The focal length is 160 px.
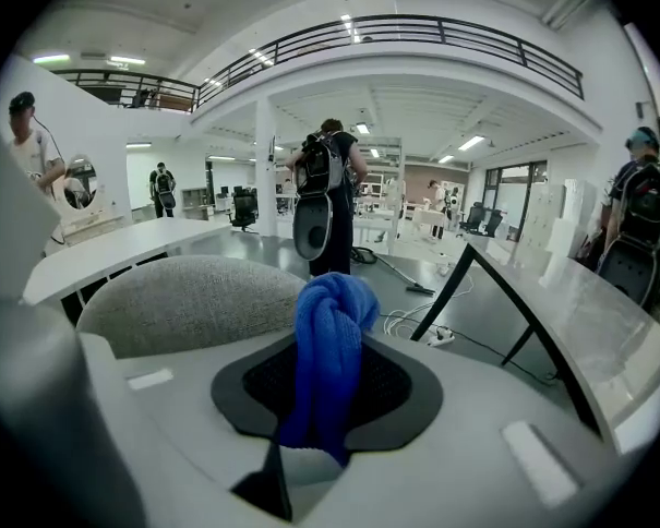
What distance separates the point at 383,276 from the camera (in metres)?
1.654

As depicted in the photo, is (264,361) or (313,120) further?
(313,120)

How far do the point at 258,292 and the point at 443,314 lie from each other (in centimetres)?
142.3

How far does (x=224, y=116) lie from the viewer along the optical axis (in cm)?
213.5

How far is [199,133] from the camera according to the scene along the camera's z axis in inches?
104.52

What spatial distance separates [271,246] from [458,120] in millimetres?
4278

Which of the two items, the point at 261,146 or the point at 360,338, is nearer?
the point at 360,338

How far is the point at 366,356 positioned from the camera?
82 millimetres

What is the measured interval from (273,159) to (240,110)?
137.1 cm

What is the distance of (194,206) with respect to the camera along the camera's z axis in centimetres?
396.1

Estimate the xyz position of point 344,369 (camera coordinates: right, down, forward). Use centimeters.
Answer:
(0.7, 5.5, 7.8)

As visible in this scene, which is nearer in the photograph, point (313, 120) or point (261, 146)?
point (261, 146)

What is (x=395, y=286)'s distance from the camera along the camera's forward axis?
1487 millimetres

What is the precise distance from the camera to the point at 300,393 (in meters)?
0.081

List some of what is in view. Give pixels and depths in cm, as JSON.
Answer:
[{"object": "bunched blue cloth", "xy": [330, 327], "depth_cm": 7.9}]

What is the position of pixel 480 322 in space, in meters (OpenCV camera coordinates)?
(1.181, 0.485, 0.990)

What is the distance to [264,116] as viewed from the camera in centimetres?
187.2

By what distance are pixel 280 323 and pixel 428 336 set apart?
3.752 ft
